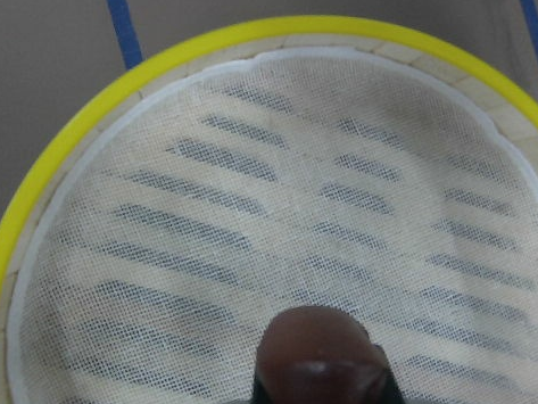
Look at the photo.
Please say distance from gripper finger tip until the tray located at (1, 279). 4.0 inches
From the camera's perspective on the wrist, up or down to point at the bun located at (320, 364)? up
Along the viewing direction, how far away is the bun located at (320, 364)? 5.0 inches
